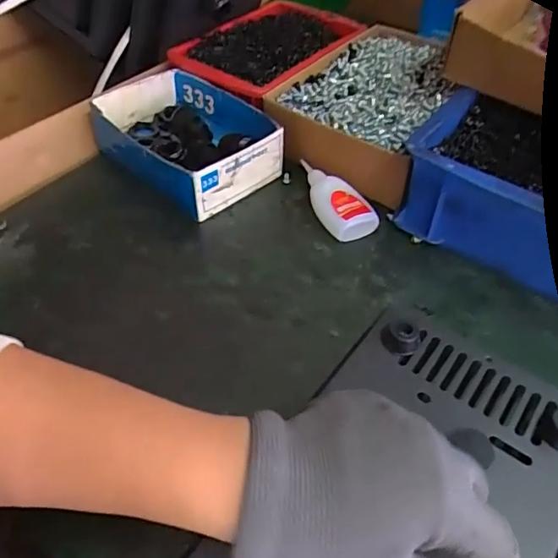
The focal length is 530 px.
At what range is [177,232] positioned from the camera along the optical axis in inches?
17.34

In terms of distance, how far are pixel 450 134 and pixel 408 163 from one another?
0.148 feet

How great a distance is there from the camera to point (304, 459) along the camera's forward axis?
0.722 feet

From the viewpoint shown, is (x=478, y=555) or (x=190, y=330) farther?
(x=190, y=330)

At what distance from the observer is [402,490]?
0.683ft

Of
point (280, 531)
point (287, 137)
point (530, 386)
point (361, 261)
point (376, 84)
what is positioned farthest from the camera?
point (376, 84)

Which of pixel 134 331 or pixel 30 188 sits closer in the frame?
pixel 134 331

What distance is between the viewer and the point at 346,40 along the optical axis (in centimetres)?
57.6

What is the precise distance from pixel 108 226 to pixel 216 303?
12.9 centimetres

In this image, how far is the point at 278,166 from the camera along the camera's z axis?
0.490m

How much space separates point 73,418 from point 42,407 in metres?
0.014

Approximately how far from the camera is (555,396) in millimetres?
334

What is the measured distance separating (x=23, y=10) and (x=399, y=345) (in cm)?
59.8

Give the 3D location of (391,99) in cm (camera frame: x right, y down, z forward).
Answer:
(10.8, -17.4, 50.7)

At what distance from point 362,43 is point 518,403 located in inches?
16.59

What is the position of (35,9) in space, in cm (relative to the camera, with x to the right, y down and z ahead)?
(-29.1, -32.1, 62.6)

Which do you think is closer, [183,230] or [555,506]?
[555,506]

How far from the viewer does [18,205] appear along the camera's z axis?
1.549 ft

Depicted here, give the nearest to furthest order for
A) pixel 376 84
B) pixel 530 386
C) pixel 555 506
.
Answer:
pixel 555 506
pixel 530 386
pixel 376 84

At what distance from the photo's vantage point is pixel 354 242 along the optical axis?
0.443 m

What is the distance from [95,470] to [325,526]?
0.100 m

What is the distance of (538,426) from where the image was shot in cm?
31.9

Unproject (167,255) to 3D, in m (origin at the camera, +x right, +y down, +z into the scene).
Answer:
(-0.090, -0.019, 0.425)
